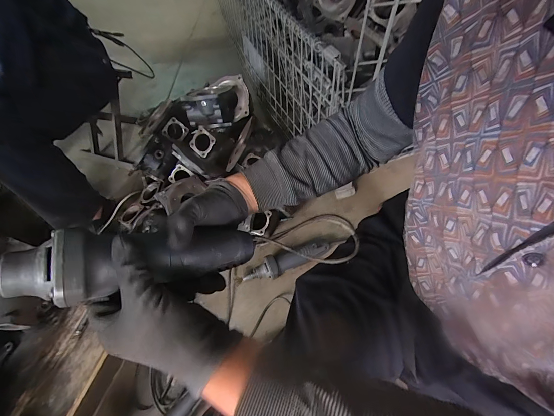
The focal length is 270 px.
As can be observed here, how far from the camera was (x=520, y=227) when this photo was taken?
18.1cm

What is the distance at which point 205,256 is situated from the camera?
0.986 ft

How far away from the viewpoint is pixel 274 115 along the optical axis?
3.209ft

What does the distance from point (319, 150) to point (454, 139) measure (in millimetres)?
185

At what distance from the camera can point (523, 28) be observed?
0.567 ft

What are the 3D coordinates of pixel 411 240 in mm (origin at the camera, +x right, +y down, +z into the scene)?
(157, 38, 311)

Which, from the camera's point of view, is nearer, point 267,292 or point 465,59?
point 465,59

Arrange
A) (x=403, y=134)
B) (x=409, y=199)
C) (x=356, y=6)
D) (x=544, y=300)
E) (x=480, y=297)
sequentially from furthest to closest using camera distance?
(x=356, y=6) > (x=403, y=134) > (x=409, y=199) > (x=480, y=297) > (x=544, y=300)

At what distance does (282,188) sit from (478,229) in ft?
0.77

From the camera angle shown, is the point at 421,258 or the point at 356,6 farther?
the point at 356,6

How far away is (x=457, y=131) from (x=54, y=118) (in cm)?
89.0

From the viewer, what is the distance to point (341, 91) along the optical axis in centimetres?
57.4

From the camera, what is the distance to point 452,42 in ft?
0.70

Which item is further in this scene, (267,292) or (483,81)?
(267,292)

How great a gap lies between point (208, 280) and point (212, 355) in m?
0.11

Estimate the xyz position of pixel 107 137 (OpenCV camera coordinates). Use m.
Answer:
(-0.786, -0.327, 1.230)

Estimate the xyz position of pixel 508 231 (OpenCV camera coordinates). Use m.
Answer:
(0.165, 0.017, 0.189)

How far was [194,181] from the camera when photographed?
2.588 feet

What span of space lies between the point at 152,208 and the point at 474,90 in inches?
32.30

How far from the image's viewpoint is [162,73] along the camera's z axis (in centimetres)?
131.2

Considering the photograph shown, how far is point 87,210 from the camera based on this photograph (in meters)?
0.86

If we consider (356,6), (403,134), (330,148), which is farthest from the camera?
(356,6)

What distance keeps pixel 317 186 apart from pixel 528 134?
25.5 cm
